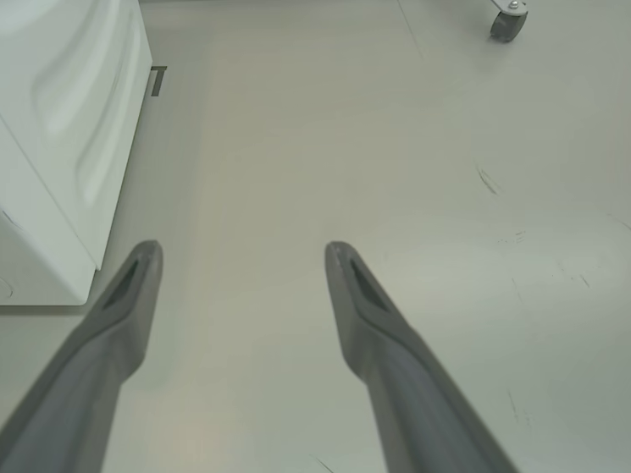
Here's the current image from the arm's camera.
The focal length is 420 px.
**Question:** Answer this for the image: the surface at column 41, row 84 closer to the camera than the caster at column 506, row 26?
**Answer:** Yes

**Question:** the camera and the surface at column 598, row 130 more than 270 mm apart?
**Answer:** Yes

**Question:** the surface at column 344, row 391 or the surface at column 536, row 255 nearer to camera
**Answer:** surface at column 344, row 391

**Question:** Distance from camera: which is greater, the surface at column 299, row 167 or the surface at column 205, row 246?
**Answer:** surface at column 299, row 167

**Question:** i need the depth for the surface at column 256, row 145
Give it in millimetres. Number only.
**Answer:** 597

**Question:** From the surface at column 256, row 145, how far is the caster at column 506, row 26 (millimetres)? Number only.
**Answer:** 500

